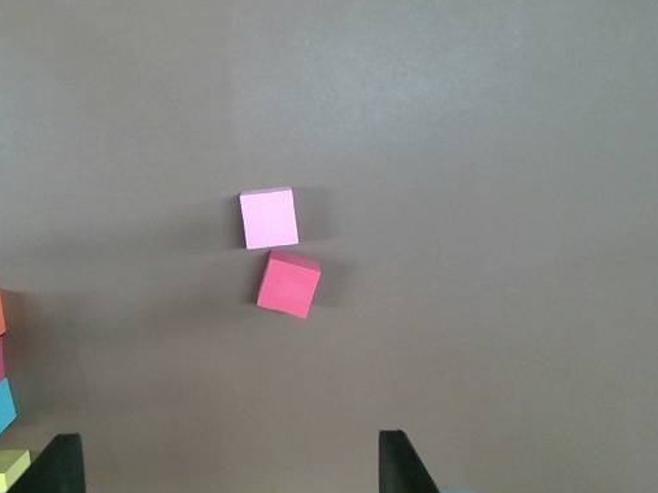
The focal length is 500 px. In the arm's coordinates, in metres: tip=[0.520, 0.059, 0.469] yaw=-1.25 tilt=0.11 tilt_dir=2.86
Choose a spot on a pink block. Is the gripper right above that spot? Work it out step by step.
Pink block: at (292, 275)
Spot straight below the gripper: (274, 235)
Gap right in the picture ≈ 0.020 m
Gap up in the picture ≈ -0.048 m
Picture right, in the arm's axes = (cos(yaw), sin(yaw)) = (cos(-1.25), sin(-1.25)) = (0.315, -0.949)
Picture up, in the arm's axes = (-sin(yaw), cos(yaw)) = (0.949, 0.315)
Move = gap right × picture right + gap up × picture up = 0.020 × (0.315, -0.949) + (-0.048) × (0.949, 0.315) = (-0.039, -0.034) m
Goal = tip + move = (0.520, 0.059) + (-0.039, -0.034) = (0.481, 0.025) m
Distance to move = √((-0.039)² + (-0.034)²) = 0.052 m
Lined up (within 0.02 m)? 0.052 ≥ 0.02, so no
